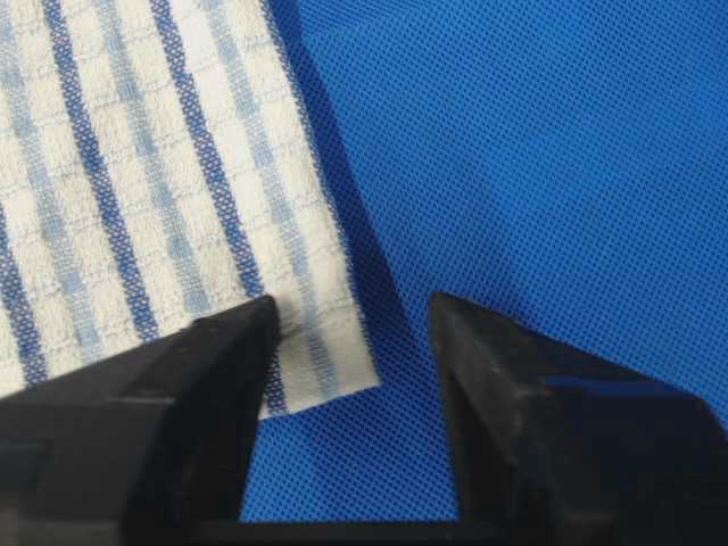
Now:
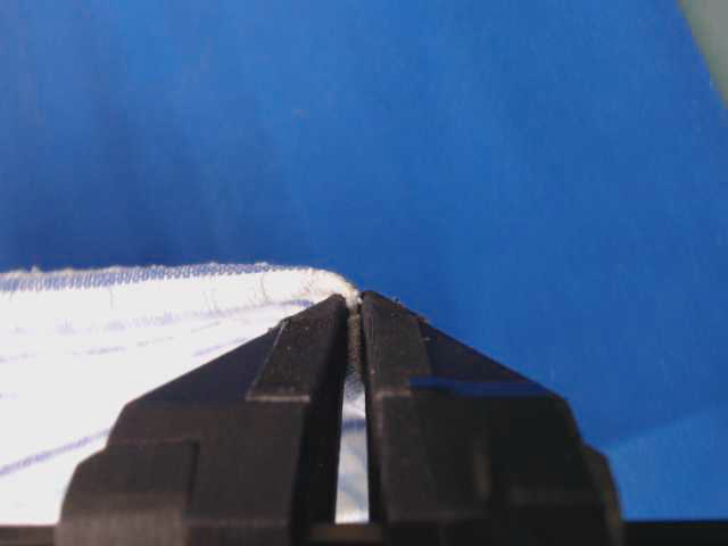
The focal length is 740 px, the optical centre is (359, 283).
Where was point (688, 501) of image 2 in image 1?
out of view
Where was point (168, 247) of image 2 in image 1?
out of view
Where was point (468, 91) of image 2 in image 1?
out of view
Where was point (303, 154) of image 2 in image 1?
out of view
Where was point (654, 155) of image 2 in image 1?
out of view
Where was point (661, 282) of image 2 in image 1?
out of view
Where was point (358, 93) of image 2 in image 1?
out of view
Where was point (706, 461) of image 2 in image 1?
out of view
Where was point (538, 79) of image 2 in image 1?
out of view
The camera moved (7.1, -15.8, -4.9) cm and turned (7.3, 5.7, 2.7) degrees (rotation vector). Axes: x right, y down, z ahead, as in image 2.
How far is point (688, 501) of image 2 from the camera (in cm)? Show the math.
Match in image 1: out of view, so can't triangulate
Estimated depth ≈ 25.4 cm
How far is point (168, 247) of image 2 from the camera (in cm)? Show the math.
Match in image 1: out of view, so can't triangulate
Estimated depth ≈ 26.9 cm
